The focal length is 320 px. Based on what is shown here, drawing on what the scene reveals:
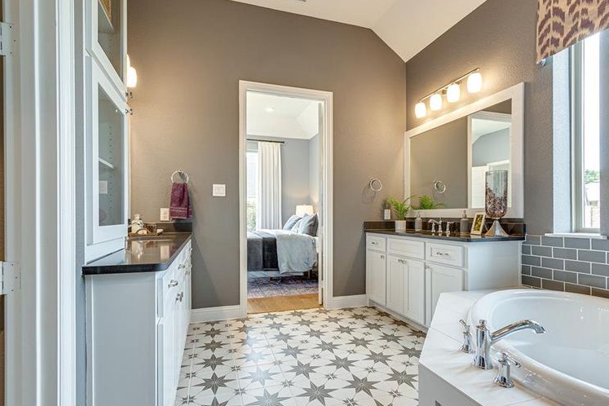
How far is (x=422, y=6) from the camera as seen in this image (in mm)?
3177

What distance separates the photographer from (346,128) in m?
3.62

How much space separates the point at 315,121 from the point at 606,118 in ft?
18.3

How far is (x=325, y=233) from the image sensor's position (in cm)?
349

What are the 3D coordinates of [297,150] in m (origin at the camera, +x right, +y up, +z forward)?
(-0.16, 1.24, 7.78)

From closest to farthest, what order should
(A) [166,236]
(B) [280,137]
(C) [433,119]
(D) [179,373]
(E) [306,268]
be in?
(D) [179,373]
(A) [166,236]
(C) [433,119]
(E) [306,268]
(B) [280,137]

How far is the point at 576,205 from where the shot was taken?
218 centimetres

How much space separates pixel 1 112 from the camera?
939 millimetres

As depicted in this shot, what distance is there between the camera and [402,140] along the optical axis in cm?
383

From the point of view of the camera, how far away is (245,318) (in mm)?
3143

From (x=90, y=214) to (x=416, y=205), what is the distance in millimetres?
3135

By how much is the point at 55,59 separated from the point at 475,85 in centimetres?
294

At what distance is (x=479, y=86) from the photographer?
283 centimetres

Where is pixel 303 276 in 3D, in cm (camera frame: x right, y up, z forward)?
(-1, -117, 500)

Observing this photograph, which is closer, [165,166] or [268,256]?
[165,166]

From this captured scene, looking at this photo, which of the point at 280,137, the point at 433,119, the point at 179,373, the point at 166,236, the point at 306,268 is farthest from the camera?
the point at 280,137

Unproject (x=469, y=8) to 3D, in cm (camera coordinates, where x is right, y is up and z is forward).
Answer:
(147, 172, 295)

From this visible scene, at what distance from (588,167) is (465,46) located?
1.55m

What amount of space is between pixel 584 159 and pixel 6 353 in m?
3.06

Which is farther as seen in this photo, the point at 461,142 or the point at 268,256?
the point at 268,256

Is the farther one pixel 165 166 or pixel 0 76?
pixel 165 166

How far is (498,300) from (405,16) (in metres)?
2.94

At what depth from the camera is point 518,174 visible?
2449mm
